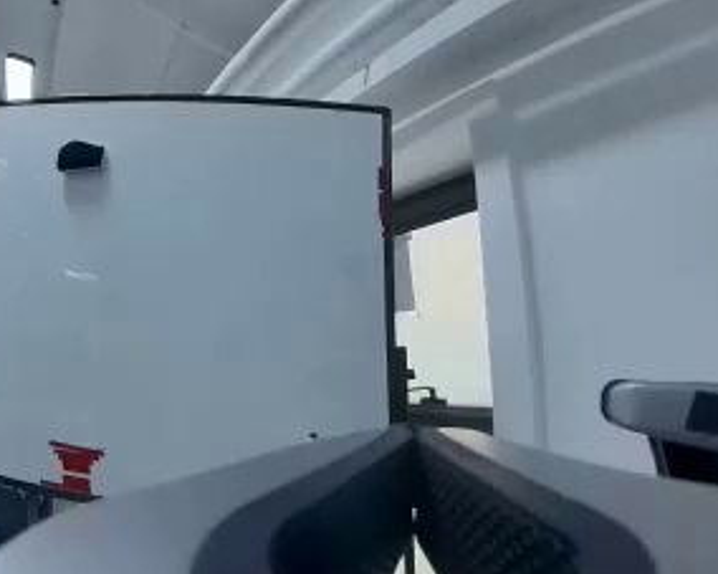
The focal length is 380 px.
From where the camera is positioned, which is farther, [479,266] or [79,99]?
[479,266]

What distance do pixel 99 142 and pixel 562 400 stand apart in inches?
48.83

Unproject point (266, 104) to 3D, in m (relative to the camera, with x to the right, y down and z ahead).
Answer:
(-0.232, -0.434, 0.856)

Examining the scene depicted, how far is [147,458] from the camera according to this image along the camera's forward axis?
2.309 feet

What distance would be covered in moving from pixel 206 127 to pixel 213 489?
92.1 cm

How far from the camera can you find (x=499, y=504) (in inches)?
2.83

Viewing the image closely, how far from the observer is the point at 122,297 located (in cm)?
75.0

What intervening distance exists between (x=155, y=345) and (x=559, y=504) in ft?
2.69

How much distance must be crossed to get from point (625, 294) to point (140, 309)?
40.20 inches

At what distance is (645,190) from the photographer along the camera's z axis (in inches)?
26.65

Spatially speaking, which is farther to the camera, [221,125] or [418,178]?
[418,178]

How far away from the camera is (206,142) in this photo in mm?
825

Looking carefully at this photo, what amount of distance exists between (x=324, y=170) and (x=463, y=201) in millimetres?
700

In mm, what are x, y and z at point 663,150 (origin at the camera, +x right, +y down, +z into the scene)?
(668, -290, 646)

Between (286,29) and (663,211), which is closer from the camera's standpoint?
(663,211)

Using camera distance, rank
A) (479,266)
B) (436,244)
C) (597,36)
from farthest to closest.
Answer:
(436,244) → (479,266) → (597,36)

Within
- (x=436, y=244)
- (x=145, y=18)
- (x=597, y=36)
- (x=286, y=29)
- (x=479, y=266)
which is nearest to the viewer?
(x=597, y=36)

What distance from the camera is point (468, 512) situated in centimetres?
8.2

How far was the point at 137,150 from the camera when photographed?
0.81 m

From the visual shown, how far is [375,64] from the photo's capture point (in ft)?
3.87

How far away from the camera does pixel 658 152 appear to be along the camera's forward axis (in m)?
0.65

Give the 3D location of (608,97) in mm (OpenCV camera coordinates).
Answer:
(607, -461, 743)

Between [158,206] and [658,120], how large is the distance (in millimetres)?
1143
